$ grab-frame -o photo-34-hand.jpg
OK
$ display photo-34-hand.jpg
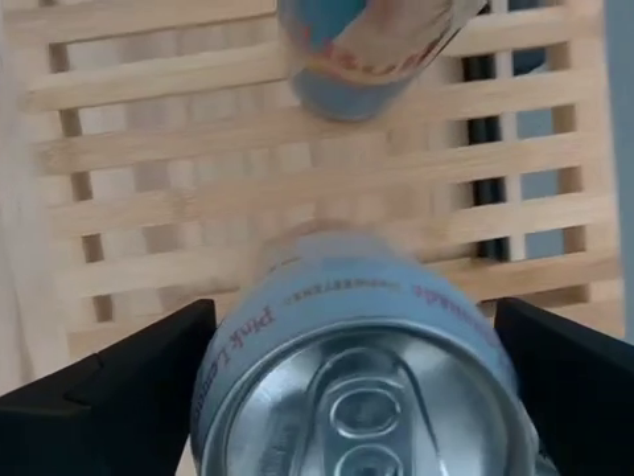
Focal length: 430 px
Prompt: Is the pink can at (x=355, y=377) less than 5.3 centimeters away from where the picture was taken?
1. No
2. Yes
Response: 1. No

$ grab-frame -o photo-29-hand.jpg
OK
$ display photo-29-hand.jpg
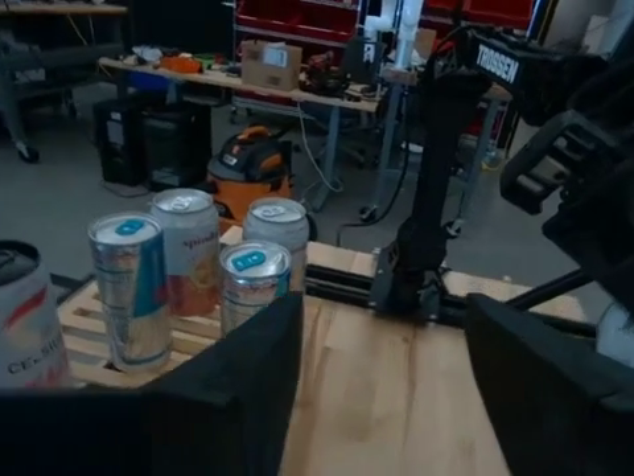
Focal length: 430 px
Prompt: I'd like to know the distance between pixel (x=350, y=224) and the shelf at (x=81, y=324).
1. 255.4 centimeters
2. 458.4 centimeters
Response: 1. 255.4 centimeters

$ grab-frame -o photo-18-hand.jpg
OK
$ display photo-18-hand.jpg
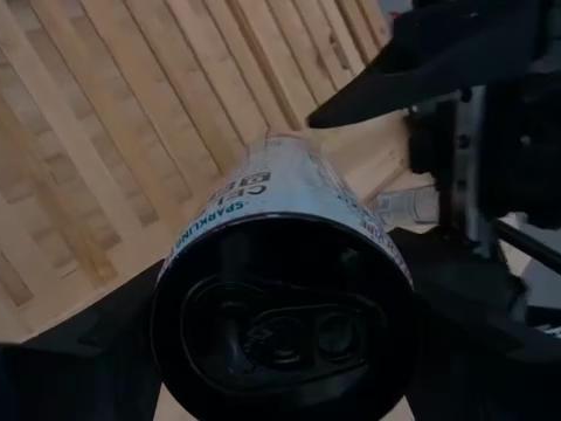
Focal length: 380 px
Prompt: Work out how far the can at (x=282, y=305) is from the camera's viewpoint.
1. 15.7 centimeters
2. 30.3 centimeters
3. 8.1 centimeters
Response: 3. 8.1 centimeters

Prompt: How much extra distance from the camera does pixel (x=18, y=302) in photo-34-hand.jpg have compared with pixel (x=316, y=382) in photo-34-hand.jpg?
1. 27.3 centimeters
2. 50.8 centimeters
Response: 1. 27.3 centimeters

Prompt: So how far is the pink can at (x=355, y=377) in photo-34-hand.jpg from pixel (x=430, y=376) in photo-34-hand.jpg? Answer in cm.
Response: 1.4 centimeters

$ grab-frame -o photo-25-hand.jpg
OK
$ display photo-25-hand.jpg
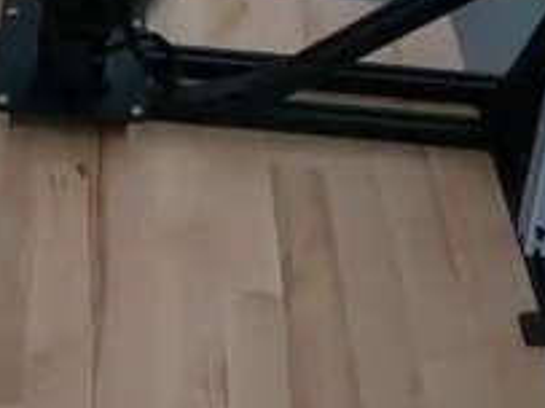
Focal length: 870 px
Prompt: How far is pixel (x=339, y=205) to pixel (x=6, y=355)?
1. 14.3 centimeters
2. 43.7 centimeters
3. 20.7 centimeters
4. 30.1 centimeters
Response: 4. 30.1 centimeters

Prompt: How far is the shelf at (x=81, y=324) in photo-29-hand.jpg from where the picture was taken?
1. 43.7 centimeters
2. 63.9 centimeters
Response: 1. 43.7 centimeters

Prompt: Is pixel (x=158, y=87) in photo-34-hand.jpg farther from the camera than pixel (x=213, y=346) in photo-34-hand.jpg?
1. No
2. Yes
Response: 2. Yes

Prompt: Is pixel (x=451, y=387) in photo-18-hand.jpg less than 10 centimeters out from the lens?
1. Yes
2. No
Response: 1. Yes

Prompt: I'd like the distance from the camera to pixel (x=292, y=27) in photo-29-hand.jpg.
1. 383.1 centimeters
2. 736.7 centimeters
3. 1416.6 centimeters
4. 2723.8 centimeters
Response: 1. 383.1 centimeters

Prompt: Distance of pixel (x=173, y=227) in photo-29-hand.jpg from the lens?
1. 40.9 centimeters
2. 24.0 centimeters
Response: 1. 40.9 centimeters

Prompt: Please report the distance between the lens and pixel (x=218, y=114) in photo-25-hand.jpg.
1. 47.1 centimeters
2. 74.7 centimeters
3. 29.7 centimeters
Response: 2. 74.7 centimeters

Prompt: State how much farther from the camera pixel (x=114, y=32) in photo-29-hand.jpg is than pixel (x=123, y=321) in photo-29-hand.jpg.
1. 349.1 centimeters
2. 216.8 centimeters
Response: 1. 349.1 centimeters

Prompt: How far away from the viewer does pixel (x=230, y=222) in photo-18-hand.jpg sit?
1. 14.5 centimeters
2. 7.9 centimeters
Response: 2. 7.9 centimeters

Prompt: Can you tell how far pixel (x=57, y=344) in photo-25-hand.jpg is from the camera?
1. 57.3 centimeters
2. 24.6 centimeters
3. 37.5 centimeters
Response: 1. 57.3 centimeters

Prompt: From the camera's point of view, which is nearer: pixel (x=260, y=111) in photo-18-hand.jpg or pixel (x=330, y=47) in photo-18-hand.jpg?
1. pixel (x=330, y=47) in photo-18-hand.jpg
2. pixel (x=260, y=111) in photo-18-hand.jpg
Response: 2. pixel (x=260, y=111) in photo-18-hand.jpg

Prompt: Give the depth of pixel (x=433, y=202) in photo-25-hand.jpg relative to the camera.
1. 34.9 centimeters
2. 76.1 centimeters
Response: 2. 76.1 centimeters

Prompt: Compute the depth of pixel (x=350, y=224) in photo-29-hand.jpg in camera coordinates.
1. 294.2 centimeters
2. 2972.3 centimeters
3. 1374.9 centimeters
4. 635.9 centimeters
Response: 1. 294.2 centimeters

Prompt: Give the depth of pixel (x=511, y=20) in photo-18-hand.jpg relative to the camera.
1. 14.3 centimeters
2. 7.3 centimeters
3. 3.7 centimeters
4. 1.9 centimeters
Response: 1. 14.3 centimeters

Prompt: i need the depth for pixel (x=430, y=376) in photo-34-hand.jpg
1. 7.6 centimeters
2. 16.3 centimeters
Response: 1. 7.6 centimeters

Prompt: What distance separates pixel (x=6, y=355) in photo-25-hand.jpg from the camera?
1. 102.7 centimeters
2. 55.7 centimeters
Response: 2. 55.7 centimeters

